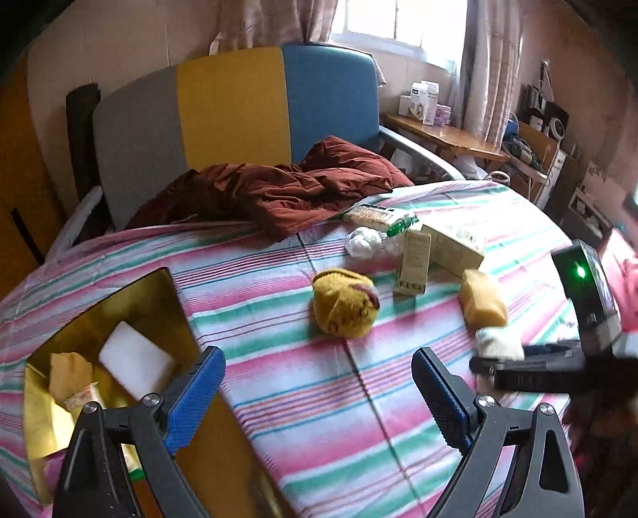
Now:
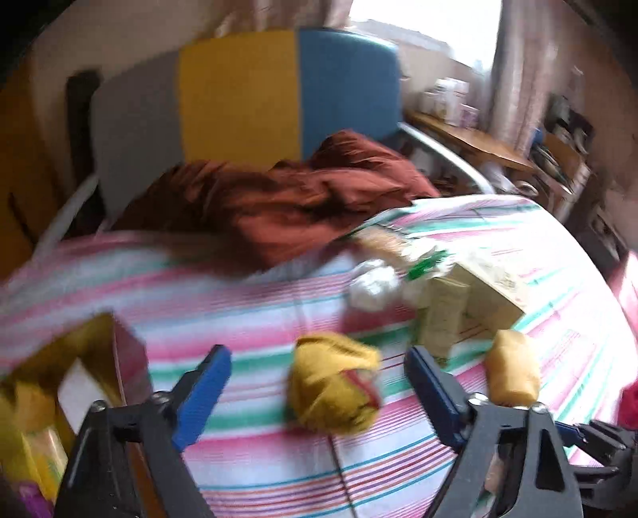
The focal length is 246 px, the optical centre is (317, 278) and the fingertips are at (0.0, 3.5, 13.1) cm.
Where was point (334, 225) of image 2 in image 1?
[330, 207]
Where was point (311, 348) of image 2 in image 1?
[324, 278]
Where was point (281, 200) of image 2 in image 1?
[291, 188]
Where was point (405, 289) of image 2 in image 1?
[388, 244]
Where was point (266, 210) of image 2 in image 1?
[280, 196]
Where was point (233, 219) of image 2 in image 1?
[258, 201]
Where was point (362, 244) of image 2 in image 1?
[353, 219]
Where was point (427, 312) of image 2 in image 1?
[403, 253]
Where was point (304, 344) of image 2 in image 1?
[319, 278]
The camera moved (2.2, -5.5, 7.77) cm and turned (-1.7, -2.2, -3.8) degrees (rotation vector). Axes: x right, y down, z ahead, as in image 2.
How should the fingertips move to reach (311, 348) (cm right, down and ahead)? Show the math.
Match in image 1: (324, 278)
Lens distortion: small
With the camera's turn undone = (324, 278) rotated by (1.7, 2.2, 3.8) degrees = (334, 271)
Disparity in y = 271 − 348 = -77 px
Pixels from centre = 271 − 278 = -7 px
Depth = (focal length × move down − pixels from centre × move ahead) ÷ disparity = (246 × (-5.5) − (-7) × 7.77) ÷ (-77) = (-1353 − (-54.39)) ÷ (-77) = -1298.61 ÷ (-77) = 16.9 cm
Right of the camera = (x − centre x) × depth ÷ focal length = (311 − 317) × 16.9 ÷ 246 = -0.4 cm
Down from the camera = (y − centre y) × depth ÷ focal length = (348 − 278) × 16.9 ÷ 246 = 4.8 cm
From the fingertips = (right, down, depth) − fingertips = (-0.4, 4.8, 16.9) − (0.0, 3.5, 13.1) = (-0.4, 1.3, 3.8) cm
Is that point where the fingertips would close? no
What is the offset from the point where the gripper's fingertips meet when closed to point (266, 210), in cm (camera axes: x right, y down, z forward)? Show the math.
Match in image 1: (280, 196)
Lens distortion: small
With the camera's turn undone = (280, 196) rotated by (1.7, 2.2, 3.8) degrees = (295, 186)
Disparity in x = 295 − 266 = 29 px
Pixels from centre = 295 − 317 = -22 px
Depth = (focal length × move right − pixels from centre × move ahead) ÷ disparity = (246 × 2.2 − (-22) × 7.77) ÷ 29 = (541.2 − (-170.94)) ÷ 29 = 712.14 ÷ 29 = 24.6 cm
Right of the camera ≈ -5.3 cm
Down from the camera ≈ -7.2 cm
From the fingertips = (right, down, depth) − fingertips = (-5.3, -7.2, 24.6) − (0.0, 3.5, 13.1) = (-5.3, -10.7, 11.5) cm
Is that point where the fingertips would close? no
